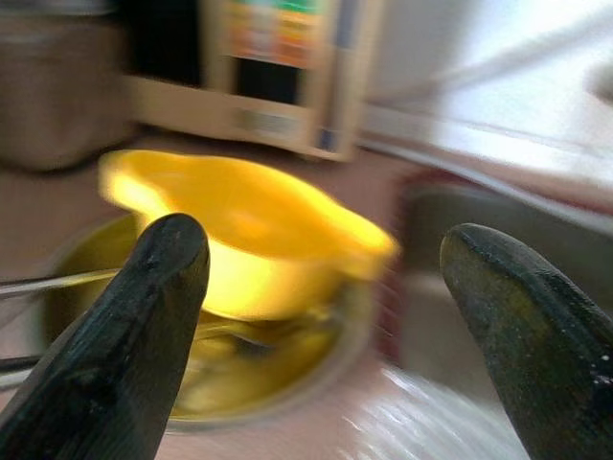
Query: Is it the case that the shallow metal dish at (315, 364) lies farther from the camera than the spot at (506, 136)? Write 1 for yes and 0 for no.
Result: 0
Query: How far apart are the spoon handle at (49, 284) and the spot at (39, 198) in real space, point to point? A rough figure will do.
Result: Roughly 141 mm.
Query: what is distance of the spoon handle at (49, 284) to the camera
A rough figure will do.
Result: Roughly 173 mm.
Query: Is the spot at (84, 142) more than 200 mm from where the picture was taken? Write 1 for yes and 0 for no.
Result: 1
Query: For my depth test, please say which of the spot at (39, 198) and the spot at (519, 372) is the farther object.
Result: The spot at (39, 198).
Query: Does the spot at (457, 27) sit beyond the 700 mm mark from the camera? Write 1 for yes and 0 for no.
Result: 0
